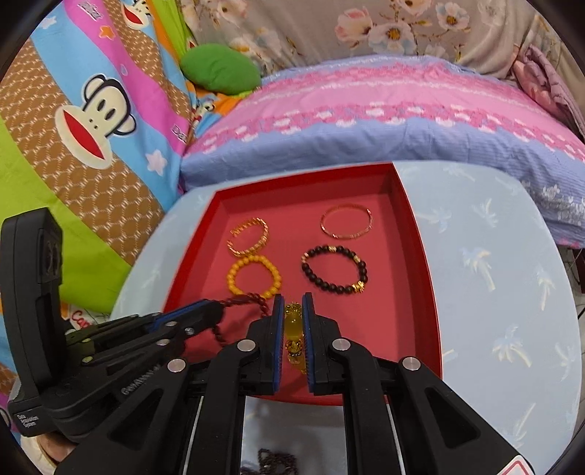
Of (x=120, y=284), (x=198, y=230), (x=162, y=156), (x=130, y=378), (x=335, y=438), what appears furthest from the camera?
(x=162, y=156)

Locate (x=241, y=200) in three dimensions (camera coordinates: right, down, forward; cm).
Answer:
(-7.4, -6.5, 31.0)

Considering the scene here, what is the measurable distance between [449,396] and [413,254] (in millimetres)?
154

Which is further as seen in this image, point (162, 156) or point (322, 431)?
point (162, 156)

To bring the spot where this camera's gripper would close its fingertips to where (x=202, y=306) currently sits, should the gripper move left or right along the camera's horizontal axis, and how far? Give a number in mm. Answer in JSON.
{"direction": "left", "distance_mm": 66}

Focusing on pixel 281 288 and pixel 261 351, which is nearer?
pixel 261 351

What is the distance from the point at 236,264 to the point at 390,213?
195 millimetres

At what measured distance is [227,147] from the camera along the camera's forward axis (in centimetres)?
43.5

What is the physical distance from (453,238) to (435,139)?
19.7 centimetres

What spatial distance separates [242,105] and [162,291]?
0.65 m

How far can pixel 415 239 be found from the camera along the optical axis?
17.5 centimetres

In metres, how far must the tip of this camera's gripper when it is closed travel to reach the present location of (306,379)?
0.09

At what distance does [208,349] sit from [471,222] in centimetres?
32.9

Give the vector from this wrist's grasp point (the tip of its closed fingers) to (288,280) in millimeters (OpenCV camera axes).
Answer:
(-6, 0, 107)

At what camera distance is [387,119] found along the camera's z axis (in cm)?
34.2

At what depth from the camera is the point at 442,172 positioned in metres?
0.27

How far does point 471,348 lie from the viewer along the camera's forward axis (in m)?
0.14

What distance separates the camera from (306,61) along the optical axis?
0.81 metres

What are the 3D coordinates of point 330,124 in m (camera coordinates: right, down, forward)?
(0.070, -0.228, 0.378)

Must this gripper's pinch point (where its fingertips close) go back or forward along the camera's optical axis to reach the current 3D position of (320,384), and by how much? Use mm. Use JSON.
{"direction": "back", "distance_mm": 67}

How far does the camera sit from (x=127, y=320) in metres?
0.13

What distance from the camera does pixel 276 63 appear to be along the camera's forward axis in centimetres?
83.7

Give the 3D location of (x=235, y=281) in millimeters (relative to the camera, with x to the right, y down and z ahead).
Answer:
(-67, 41, 256)

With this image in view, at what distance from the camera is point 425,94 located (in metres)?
0.40

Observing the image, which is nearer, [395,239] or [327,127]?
[395,239]

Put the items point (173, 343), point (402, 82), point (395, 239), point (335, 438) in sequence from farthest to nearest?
point (402, 82) > point (395, 239) > point (335, 438) > point (173, 343)

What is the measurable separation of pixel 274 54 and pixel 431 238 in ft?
3.62
